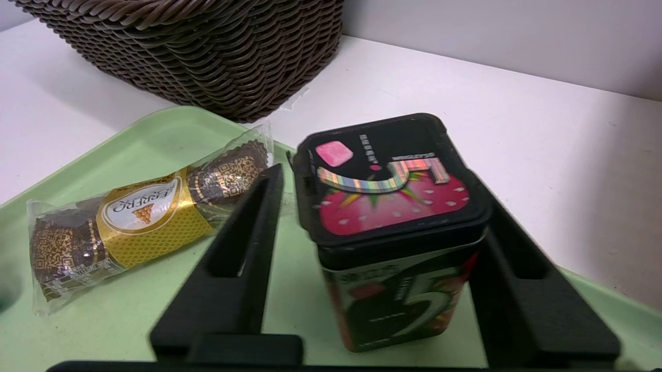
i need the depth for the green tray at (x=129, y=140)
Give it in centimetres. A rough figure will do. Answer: 24 centimetres
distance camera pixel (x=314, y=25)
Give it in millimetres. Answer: 243 millimetres
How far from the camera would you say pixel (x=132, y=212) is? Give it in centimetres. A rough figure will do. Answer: 15 centimetres
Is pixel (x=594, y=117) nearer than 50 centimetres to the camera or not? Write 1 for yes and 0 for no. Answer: 1
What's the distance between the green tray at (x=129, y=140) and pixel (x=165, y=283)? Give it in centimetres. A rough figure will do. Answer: 13 centimetres
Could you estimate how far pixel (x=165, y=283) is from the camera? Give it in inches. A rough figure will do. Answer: 6 inches
